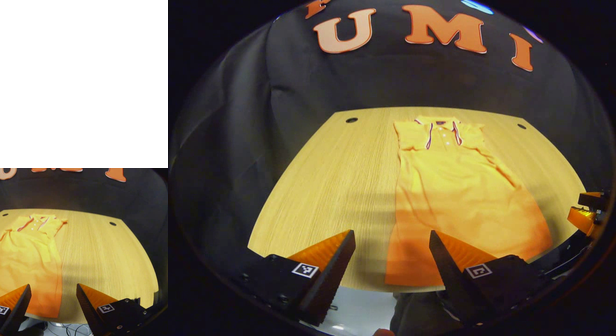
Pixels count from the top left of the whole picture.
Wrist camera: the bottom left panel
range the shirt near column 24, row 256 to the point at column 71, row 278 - 6.0 in.
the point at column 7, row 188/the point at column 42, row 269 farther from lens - The point at column 7, row 188.
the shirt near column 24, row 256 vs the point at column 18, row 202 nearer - The shirt near column 24, row 256.
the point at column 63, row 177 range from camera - 16.7 in.
